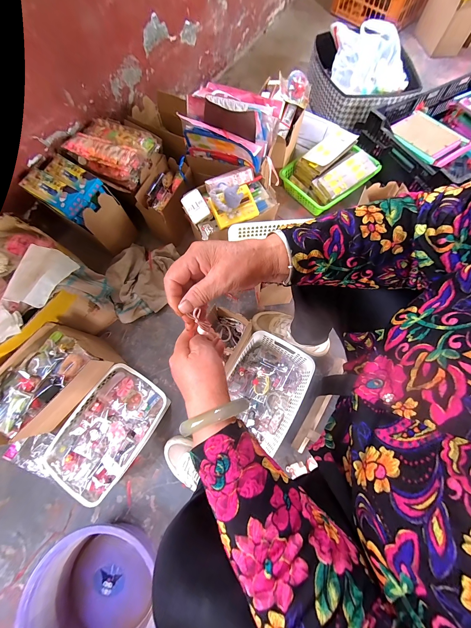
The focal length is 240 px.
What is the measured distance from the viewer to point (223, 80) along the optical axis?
1293mm

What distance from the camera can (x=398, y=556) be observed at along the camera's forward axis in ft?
0.56

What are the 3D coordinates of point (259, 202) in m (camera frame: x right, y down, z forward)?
(0.068, -0.314, 0.687)

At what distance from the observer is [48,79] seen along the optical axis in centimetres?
68.7

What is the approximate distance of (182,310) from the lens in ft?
0.83

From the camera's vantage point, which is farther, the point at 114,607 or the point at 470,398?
the point at 114,607

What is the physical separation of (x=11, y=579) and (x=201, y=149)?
47.90 inches

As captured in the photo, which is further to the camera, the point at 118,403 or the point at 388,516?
the point at 118,403

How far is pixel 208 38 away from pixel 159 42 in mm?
360

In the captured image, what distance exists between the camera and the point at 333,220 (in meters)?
0.28

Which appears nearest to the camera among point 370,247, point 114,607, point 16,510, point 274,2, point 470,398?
point 470,398

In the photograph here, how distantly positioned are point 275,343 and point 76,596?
77.6 centimetres

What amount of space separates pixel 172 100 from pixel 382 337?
1.07 m

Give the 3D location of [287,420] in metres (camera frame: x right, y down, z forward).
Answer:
(0.139, 0.287, 0.658)

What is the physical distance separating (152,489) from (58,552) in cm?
21.2

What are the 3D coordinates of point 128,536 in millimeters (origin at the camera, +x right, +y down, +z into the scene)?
(-238, 498, 544)

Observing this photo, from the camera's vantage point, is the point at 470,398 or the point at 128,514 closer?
the point at 470,398

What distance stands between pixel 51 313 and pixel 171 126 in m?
0.83

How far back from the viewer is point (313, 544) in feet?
0.68

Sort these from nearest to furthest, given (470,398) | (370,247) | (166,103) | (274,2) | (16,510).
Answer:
(470,398) < (370,247) < (16,510) < (166,103) < (274,2)

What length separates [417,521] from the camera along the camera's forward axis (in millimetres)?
165

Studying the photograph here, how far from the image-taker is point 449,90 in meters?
0.96

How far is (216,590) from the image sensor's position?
23.5 centimetres
